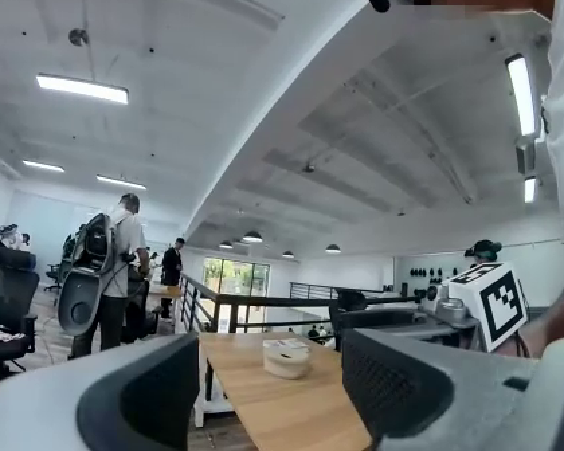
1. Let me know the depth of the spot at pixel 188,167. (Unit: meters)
4.71
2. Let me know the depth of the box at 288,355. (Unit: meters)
0.86
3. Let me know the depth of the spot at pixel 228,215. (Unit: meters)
6.84
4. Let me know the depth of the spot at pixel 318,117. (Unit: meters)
2.99
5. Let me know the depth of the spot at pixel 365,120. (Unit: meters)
2.88
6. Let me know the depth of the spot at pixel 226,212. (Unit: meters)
6.79
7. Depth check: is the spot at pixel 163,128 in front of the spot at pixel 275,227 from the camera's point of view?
yes
